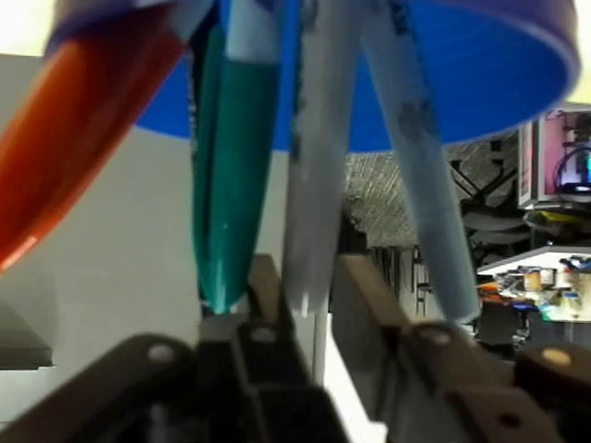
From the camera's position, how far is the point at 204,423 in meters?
0.118

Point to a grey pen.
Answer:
[320, 142]

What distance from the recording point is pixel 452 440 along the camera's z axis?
10.5 cm

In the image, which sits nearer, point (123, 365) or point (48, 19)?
point (123, 365)

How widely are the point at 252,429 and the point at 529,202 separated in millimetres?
3054

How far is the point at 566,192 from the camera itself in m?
2.988

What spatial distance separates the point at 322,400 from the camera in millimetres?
102

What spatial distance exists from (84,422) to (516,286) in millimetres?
3723

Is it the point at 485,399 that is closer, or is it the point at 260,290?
the point at 485,399

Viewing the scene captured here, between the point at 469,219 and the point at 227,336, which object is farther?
the point at 469,219

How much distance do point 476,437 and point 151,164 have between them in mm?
1409

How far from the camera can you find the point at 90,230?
53.38 inches

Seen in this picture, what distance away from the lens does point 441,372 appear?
0.396 feet

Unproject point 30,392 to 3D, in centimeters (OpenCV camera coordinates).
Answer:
(-49.3, 32.3, 124.8)

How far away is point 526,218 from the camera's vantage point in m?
3.356

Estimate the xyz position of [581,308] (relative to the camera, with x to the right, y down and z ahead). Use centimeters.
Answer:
(126.9, 39.4, 340.1)

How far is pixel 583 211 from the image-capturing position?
3.066m
